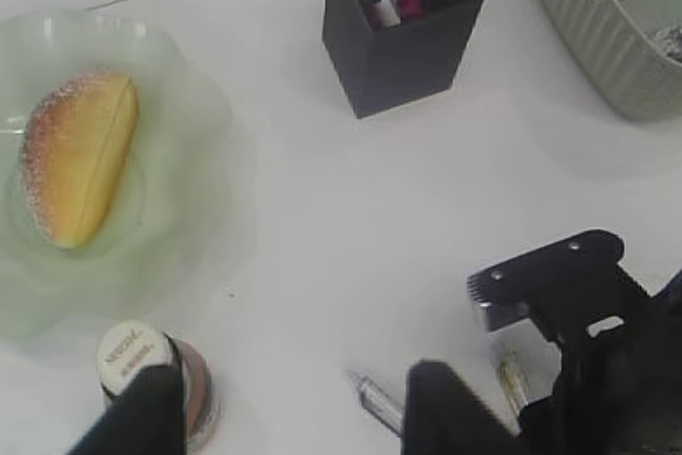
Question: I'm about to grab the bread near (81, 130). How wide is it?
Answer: 0.064 meters

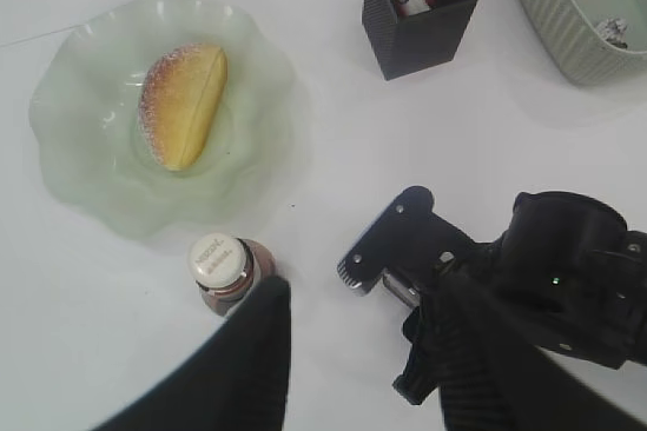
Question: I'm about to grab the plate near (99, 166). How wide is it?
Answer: 0.209 meters

